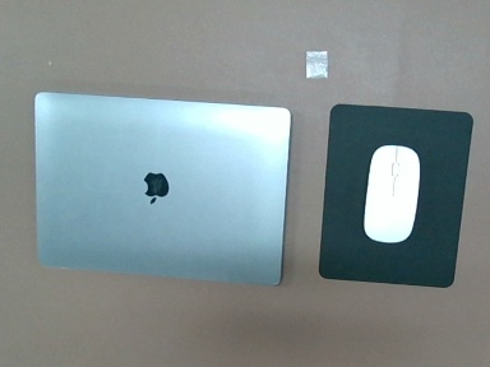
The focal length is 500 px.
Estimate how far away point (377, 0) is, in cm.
54.6
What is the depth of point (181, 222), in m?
0.59
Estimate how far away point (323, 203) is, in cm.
58.9
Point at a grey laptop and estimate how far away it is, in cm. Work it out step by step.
Pixel: (165, 187)
Edges: (36, 180), (285, 196)
Size in the image = sqrt((285 - 36)^2 + (196 - 180)^2) = 250 px
True size ≈ 30.4 cm
Distance = focal length * true size / size in the image = 500 * 30.4 / 250 = 60.8 cm
